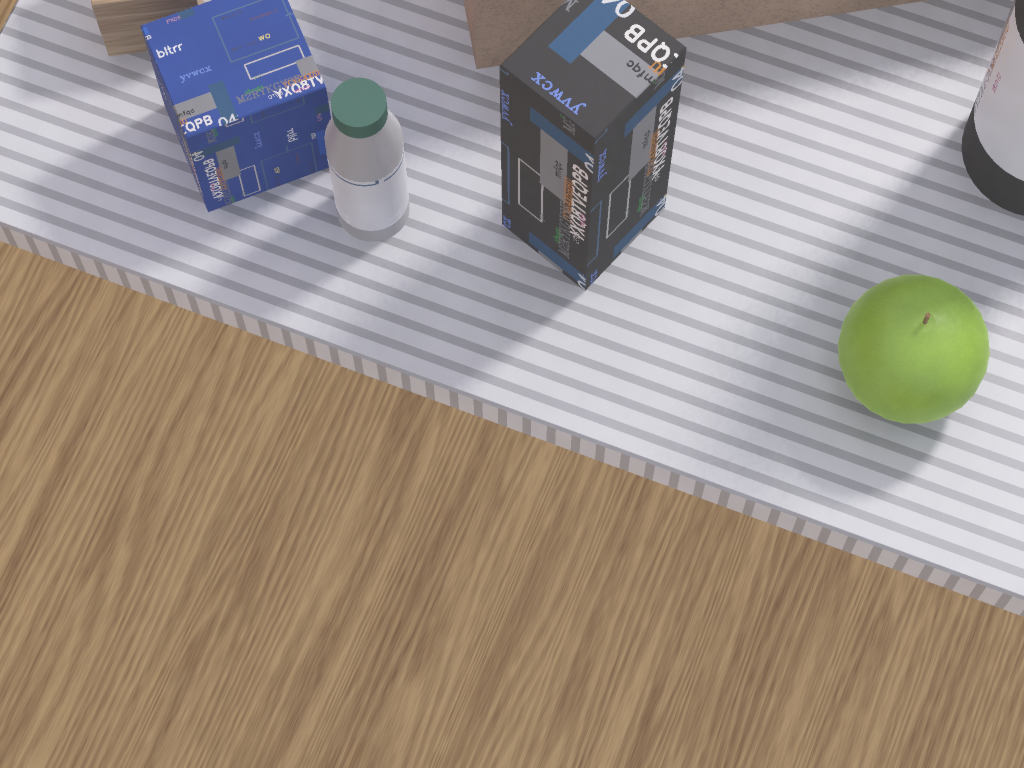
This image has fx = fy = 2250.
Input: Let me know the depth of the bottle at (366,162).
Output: 1.23 m
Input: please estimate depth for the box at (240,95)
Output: 1.25 m
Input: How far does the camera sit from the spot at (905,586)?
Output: 2.09 m
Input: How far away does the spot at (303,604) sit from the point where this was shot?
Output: 2.09 m
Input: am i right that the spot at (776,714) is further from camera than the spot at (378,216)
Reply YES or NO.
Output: YES
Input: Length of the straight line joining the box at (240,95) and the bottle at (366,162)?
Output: 0.08 m
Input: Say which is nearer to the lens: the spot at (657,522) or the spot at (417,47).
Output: The spot at (417,47)
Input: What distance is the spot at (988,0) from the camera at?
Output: 1.38 m
